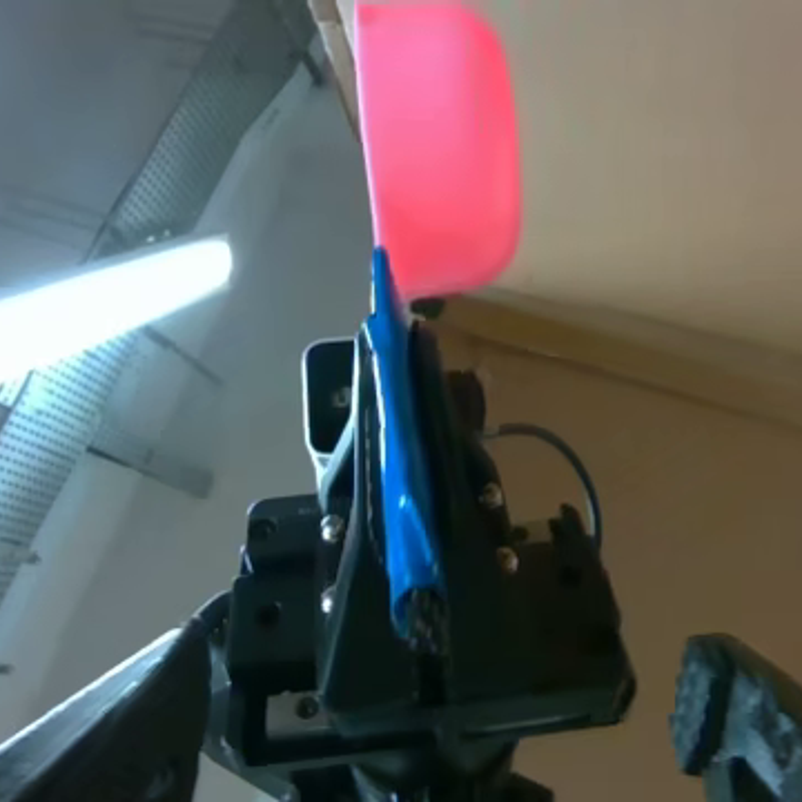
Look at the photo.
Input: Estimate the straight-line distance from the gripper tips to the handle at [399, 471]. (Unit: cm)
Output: 4
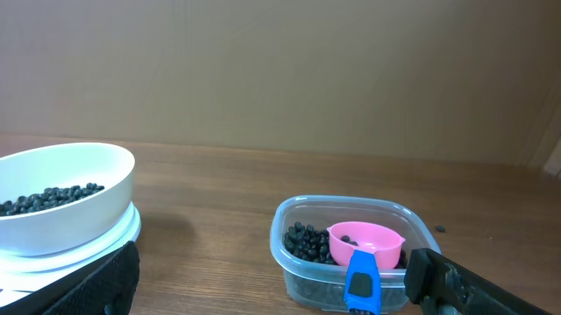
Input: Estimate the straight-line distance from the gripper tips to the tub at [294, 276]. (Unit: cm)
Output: 19
